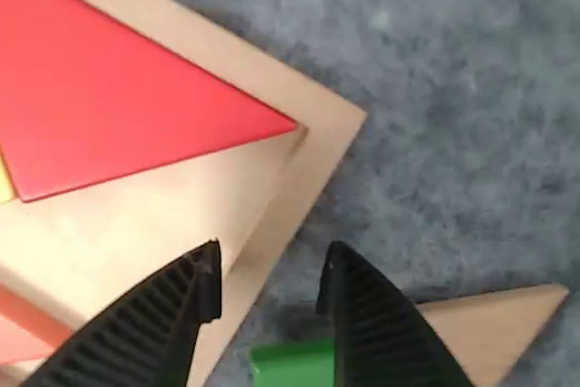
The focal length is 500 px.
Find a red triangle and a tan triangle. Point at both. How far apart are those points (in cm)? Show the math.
Red triangle: at (88, 104), depth ≈ 12.2 cm
Tan triangle: at (487, 330), depth ≈ 13.7 cm
Offset in the image plane ≈ 11.8 cm
Depth offset = 13.7 - 12.2 = 1.5 cm
Distance = √(offset in the image plane² + depth offset²) = √(11.8² + 1.5²) = 11.9 cm
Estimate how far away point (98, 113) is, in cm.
12.2
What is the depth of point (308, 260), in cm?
13.9
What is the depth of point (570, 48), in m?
0.121
